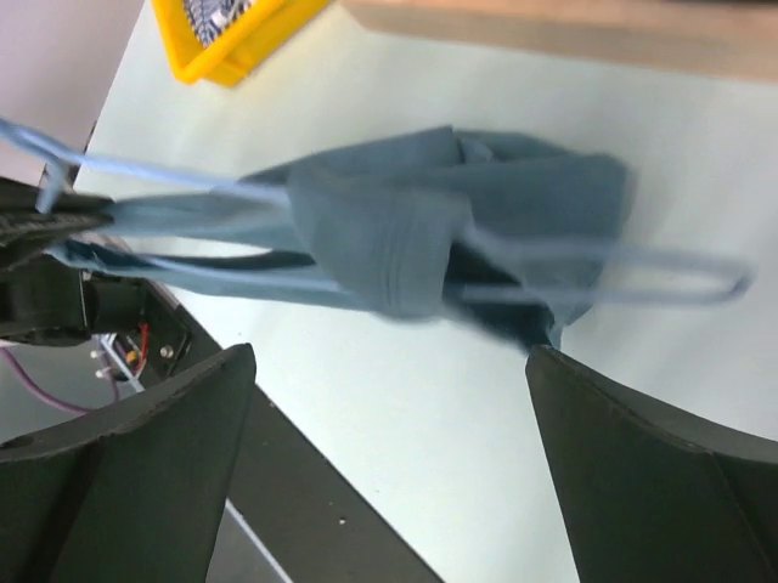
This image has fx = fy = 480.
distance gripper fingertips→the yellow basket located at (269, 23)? It's 0.423 metres.
